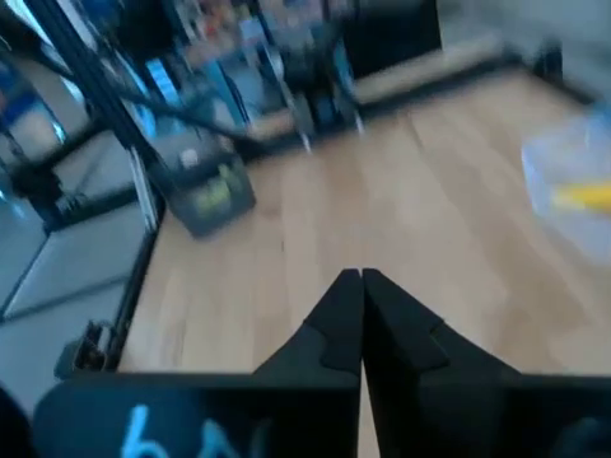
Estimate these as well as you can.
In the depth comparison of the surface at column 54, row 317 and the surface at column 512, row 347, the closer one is the surface at column 512, row 347.
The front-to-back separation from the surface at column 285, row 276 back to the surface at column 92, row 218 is 34.9 centimetres.
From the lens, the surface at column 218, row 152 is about 77.9 centimetres away.
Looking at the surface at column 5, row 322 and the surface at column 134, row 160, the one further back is the surface at column 5, row 322.
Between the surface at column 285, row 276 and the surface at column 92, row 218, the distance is 56.0 centimetres.
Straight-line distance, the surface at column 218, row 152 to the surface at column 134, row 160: 17.8 centimetres.
